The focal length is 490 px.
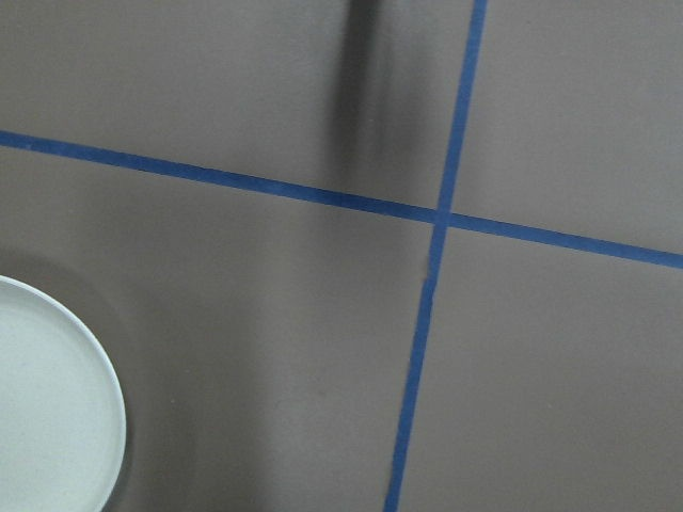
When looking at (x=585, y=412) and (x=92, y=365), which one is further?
(x=585, y=412)

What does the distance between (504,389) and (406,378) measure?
2.88 inches

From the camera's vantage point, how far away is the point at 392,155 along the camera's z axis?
348 millimetres

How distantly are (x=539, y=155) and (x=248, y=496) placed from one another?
0.32m

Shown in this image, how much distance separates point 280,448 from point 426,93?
0.27 metres

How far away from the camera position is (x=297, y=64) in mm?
341

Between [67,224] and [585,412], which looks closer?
[67,224]

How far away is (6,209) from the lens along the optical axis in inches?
13.21

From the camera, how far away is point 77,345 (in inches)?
13.17

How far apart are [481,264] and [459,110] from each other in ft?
0.36

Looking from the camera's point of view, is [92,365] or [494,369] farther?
[494,369]

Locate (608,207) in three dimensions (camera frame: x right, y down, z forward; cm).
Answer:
(19.3, -3.4, 35.9)

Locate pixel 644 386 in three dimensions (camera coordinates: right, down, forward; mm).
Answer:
(225, 99, 367)

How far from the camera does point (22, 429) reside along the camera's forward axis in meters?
0.34

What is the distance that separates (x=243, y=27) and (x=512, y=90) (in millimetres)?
193

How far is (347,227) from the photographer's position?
0.35 meters

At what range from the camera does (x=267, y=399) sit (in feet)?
1.15

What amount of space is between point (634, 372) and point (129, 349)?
367 mm

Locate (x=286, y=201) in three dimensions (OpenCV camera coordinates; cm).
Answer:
(-3.9, -3.7, 34.6)

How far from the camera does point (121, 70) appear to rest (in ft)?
1.10

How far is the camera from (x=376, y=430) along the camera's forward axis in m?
0.36
